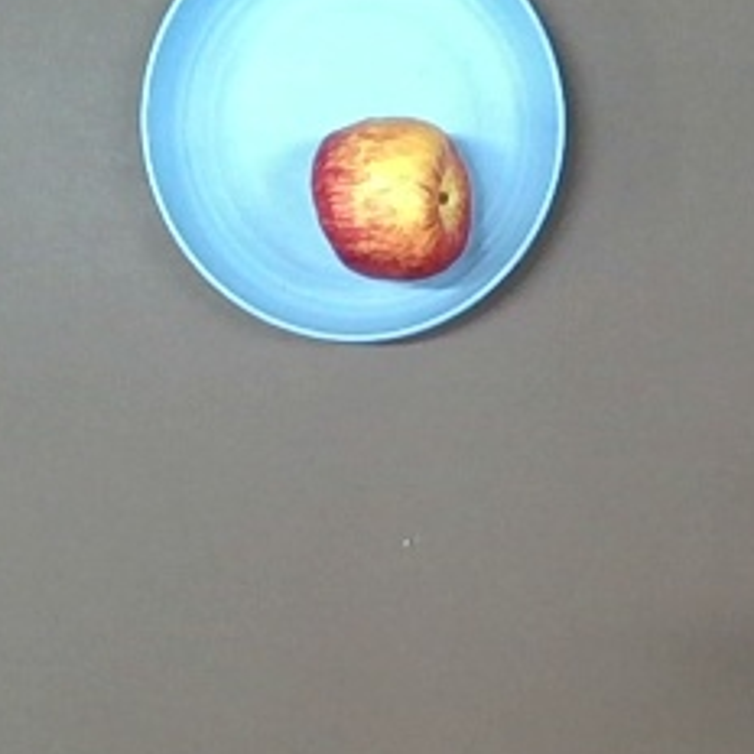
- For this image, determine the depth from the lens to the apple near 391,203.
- About 54.5 cm
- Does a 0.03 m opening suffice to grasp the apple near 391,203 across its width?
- No
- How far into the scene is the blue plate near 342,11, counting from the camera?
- About 59.5 cm
